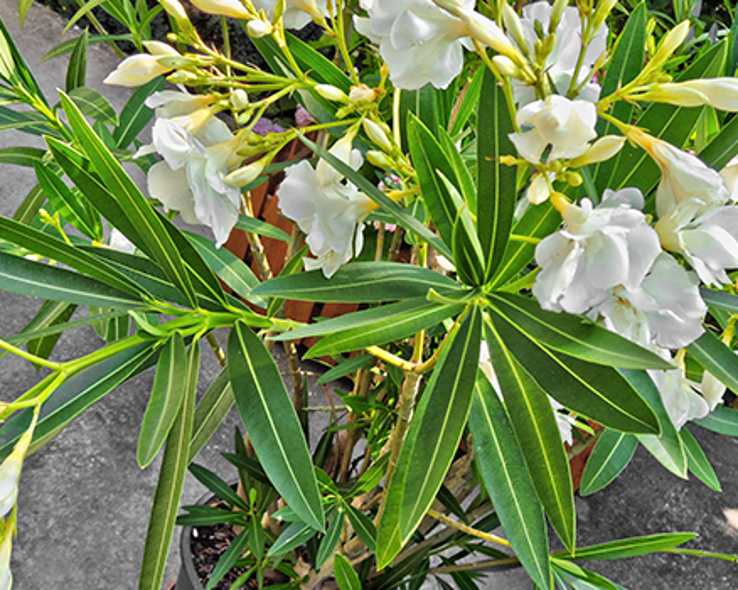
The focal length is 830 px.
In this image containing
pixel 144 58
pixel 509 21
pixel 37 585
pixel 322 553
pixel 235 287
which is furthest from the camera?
pixel 37 585

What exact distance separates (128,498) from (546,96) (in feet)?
5.72

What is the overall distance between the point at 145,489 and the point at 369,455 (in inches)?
39.1

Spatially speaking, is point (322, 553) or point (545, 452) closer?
point (545, 452)

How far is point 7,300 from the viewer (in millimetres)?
2391

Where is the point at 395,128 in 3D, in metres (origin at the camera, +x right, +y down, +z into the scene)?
(0.02, -0.15, 0.74)

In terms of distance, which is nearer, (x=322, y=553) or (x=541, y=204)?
(x=541, y=204)

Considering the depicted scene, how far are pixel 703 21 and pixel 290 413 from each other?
120 centimetres

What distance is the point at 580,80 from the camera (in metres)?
0.61

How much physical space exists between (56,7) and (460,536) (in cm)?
347

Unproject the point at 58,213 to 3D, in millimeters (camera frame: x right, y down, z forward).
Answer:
(-361, -95, 955)

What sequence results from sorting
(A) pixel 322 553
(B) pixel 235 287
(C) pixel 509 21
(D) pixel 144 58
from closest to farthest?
(C) pixel 509 21
(D) pixel 144 58
(B) pixel 235 287
(A) pixel 322 553

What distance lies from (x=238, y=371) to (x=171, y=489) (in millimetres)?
114

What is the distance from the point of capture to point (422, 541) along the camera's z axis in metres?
1.28

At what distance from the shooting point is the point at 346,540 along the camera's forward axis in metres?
1.33

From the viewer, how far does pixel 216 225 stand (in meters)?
0.67

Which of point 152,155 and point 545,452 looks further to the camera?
point 152,155

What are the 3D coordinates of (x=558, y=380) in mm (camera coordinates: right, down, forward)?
(138, 62, 613)

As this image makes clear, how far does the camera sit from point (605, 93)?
0.74 meters

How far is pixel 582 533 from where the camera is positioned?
7.42 feet

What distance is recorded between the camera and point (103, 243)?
0.93m

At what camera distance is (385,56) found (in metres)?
0.58

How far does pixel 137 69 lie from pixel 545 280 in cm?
37
